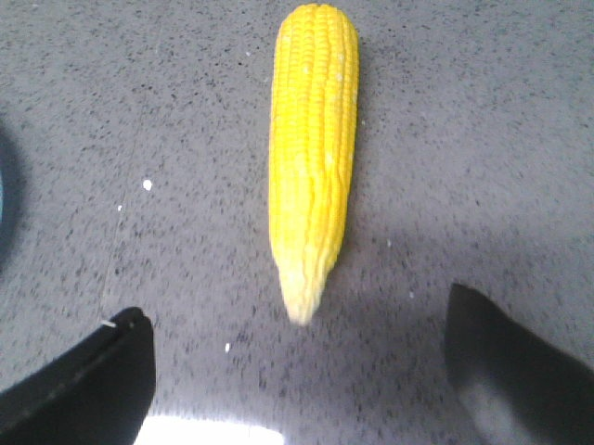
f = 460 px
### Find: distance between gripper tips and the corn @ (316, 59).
185 millimeters

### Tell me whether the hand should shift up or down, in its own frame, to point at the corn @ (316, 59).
up

